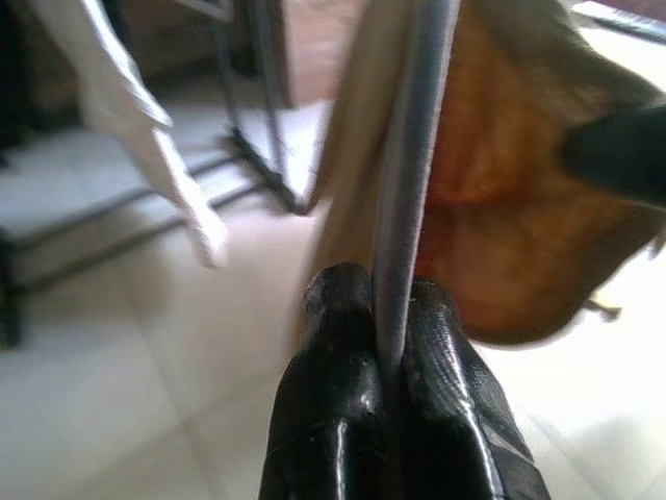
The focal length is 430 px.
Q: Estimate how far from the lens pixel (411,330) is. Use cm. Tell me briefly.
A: Pixel (411,330) sits about 6.8 cm away.
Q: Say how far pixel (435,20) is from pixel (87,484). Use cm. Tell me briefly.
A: roughly 97.7 cm
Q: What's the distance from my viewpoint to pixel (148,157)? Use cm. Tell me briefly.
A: Looks like 64.8 cm.
